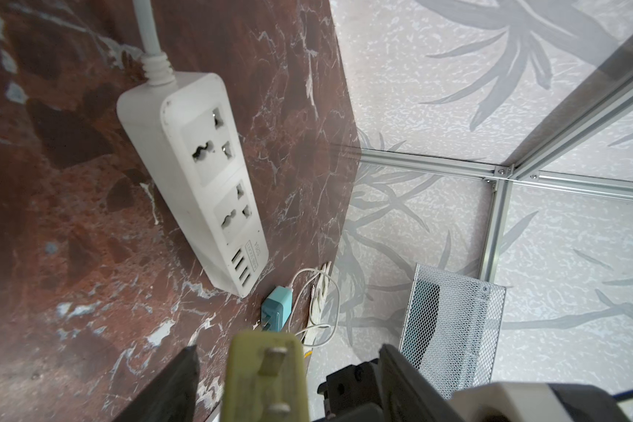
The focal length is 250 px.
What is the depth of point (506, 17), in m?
0.319
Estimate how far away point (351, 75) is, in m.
0.490
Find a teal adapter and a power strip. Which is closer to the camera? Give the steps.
Teal adapter: pixel (276, 307), depth ≈ 31.3 cm
Power strip: pixel (176, 118), depth ≈ 11.8 cm
Depths: 11.8 < 31.3
Closer to the camera: power strip
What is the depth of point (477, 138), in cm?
57.8
